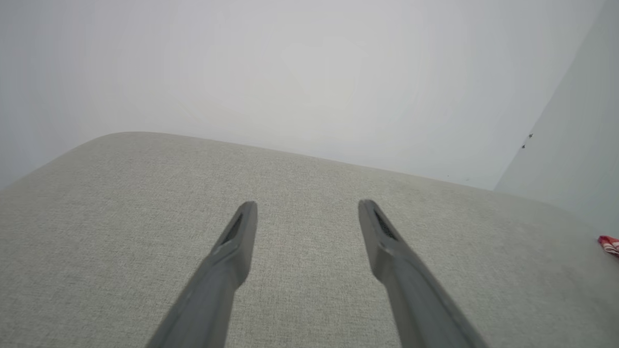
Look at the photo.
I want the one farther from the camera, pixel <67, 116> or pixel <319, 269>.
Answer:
pixel <67, 116>
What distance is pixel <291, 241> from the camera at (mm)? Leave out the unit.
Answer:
293
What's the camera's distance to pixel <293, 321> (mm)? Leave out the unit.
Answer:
220
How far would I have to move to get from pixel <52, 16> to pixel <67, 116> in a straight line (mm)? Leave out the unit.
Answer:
230
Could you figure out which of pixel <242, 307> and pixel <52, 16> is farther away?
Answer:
pixel <52, 16>
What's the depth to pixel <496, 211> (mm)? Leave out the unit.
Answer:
460
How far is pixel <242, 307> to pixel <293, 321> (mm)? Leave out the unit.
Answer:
45
